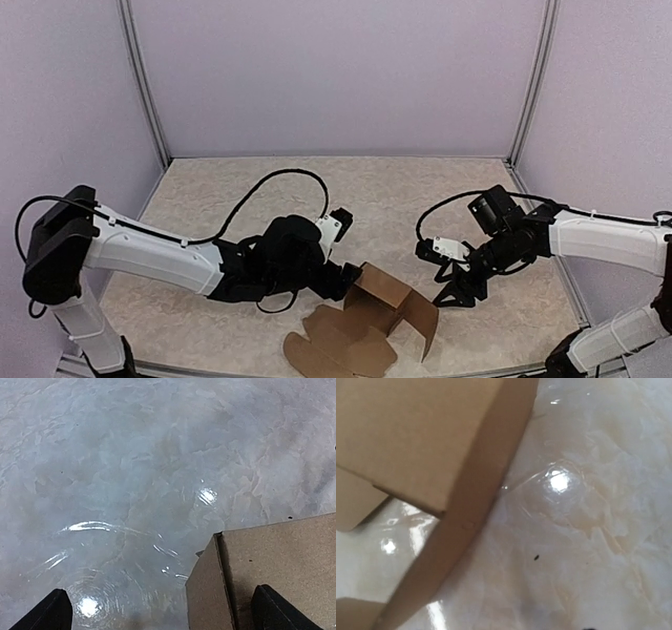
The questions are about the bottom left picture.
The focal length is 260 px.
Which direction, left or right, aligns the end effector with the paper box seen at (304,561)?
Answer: right
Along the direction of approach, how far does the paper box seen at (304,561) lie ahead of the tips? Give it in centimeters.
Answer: 1.4 cm
